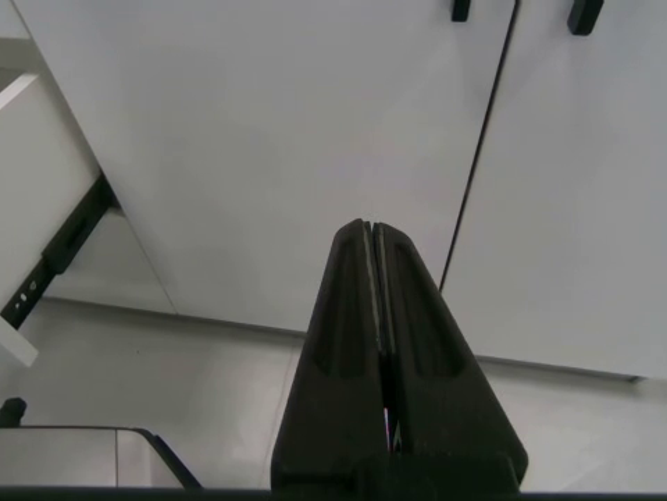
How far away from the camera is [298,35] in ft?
1.10

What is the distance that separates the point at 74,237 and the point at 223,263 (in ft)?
0.54

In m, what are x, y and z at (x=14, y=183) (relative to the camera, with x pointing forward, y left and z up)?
(0.397, 0.280, 0.059)

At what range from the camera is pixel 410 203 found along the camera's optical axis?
1.474 feet

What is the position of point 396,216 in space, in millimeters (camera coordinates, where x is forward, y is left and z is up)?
(465, -65, 35)

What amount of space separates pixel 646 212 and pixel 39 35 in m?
0.55

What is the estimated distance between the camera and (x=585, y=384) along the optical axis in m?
0.69

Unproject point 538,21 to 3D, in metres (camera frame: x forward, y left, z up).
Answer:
(0.306, -0.140, 0.156)

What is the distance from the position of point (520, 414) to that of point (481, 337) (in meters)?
0.15

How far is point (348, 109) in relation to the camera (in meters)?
0.38

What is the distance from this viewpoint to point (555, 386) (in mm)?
683

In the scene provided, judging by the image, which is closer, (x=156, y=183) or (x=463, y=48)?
(x=463, y=48)

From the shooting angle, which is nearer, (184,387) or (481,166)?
(481,166)

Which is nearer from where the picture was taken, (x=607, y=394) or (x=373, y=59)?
(x=373, y=59)

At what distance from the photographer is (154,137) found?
1.405ft

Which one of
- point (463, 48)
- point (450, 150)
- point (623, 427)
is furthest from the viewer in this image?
point (623, 427)

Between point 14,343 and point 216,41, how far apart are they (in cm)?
30.8

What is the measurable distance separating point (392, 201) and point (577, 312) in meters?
0.28

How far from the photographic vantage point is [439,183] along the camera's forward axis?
424 mm

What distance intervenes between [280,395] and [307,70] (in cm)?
49.4

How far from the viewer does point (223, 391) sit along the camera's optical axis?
690mm

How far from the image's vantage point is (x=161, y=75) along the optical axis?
37.7 centimetres

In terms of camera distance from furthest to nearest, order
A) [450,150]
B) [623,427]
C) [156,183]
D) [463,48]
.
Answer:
[623,427], [156,183], [450,150], [463,48]
